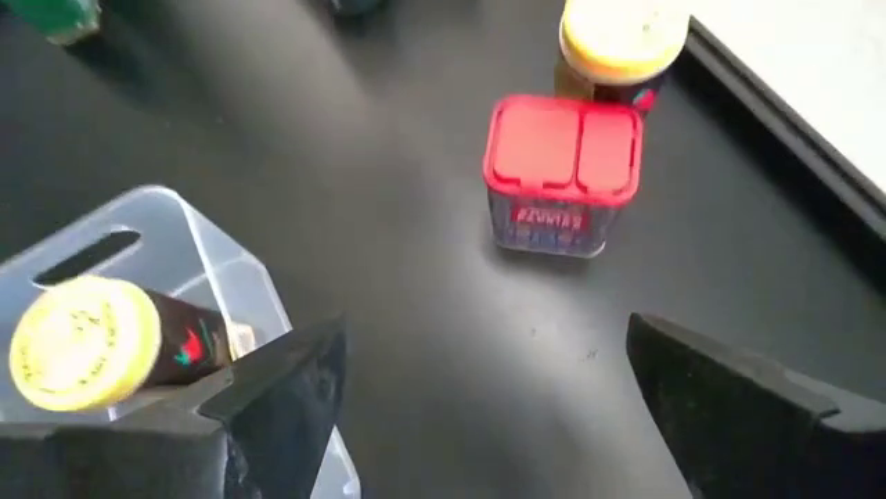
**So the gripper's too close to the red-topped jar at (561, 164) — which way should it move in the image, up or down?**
Down

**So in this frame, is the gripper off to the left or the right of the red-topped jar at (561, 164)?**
Left

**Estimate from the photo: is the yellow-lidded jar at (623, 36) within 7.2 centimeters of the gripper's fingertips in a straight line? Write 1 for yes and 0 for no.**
0

